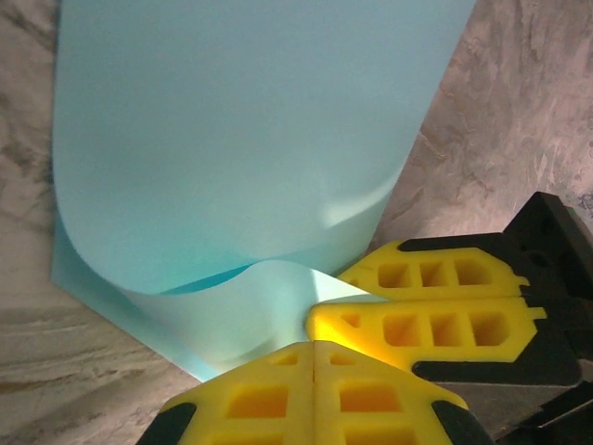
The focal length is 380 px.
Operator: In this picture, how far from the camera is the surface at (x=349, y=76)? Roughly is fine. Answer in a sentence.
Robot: In this image, the depth of the surface at (x=349, y=76) is roughly 10 centimetres.
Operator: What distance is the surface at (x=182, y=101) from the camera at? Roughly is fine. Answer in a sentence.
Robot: The surface at (x=182, y=101) has a depth from the camera of 7 centimetres.
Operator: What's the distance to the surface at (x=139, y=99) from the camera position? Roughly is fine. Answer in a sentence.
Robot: From where the picture was taken, the surface at (x=139, y=99) is about 6 centimetres away.
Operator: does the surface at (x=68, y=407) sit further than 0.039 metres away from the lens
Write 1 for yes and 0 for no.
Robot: 1
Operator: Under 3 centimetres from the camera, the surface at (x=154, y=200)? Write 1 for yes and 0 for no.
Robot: 0
